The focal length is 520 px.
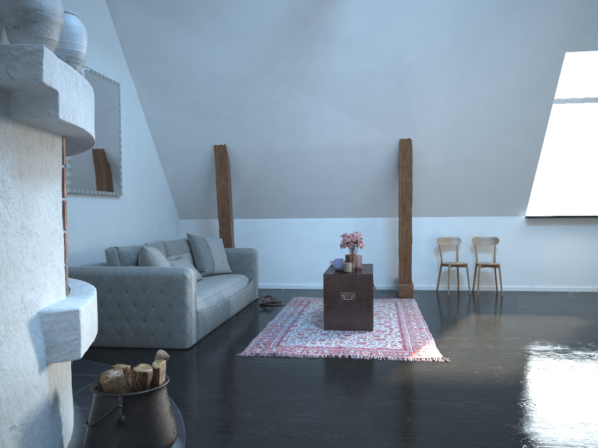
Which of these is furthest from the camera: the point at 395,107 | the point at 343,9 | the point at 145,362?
the point at 395,107

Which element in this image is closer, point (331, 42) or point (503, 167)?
point (331, 42)

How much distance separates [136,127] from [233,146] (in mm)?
1131

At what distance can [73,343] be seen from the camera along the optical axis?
203 cm

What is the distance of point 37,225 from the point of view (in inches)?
79.5

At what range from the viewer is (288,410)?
8.78 ft

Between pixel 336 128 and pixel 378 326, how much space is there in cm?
245

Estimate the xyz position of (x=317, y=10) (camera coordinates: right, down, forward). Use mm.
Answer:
(181, -2108, 5102)

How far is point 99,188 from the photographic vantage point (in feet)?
16.6

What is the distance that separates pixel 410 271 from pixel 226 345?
295 cm

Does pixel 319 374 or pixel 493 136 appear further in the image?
pixel 493 136

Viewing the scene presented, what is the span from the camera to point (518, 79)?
17.6 feet

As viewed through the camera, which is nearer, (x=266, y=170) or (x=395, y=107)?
(x=395, y=107)

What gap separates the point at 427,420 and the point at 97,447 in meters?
1.50

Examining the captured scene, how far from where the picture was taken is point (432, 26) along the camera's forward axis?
509cm

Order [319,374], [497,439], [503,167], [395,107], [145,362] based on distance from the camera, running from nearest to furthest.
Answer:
1. [497,439]
2. [319,374]
3. [145,362]
4. [395,107]
5. [503,167]

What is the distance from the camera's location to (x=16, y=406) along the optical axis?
176 centimetres

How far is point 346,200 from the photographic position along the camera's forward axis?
21.9ft

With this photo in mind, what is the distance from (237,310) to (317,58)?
9.03 ft

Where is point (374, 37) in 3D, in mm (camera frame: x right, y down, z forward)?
(763, -1883, 5228)

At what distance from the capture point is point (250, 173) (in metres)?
6.55

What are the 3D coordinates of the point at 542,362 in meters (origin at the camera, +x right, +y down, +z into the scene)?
(1.63, 0.93, 3.47)

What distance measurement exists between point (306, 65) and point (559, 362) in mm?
3704
